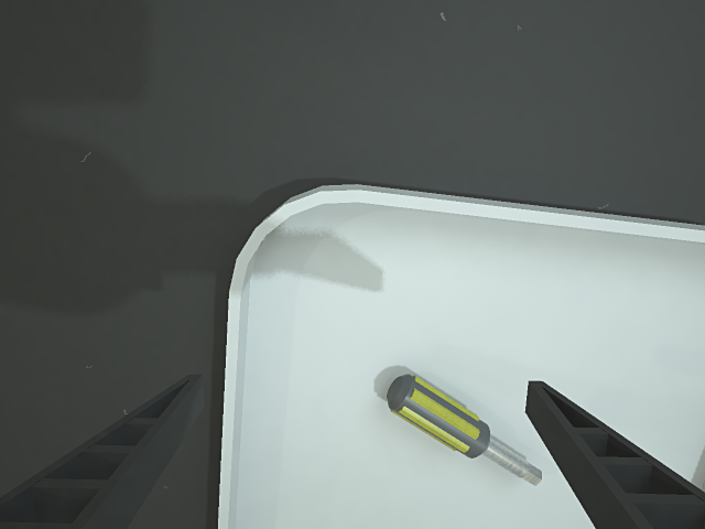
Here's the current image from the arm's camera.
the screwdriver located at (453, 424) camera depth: 21.2 cm
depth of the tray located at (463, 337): 22.1 cm
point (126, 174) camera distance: 20.0 cm
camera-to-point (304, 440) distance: 23.5 cm
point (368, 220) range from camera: 20.5 cm
